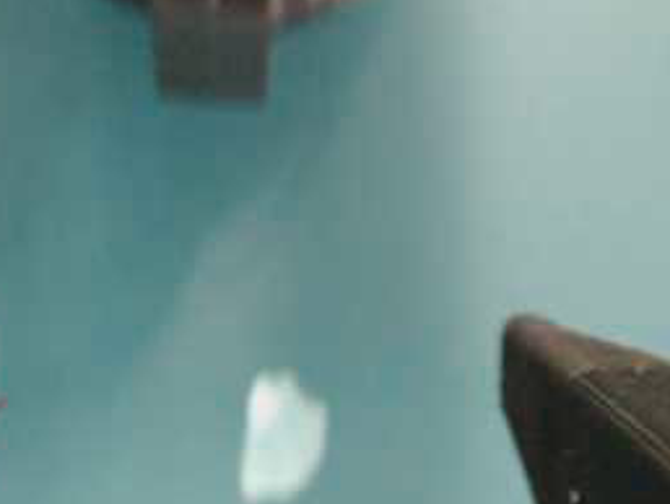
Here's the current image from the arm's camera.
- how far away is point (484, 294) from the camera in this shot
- ~25.7 cm
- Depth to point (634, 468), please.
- ~13.1 cm
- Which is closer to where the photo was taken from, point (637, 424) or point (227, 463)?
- point (637, 424)
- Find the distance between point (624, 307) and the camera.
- ~25.8 cm
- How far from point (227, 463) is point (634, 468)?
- ~12.3 cm
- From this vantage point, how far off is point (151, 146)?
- ~25.8 cm
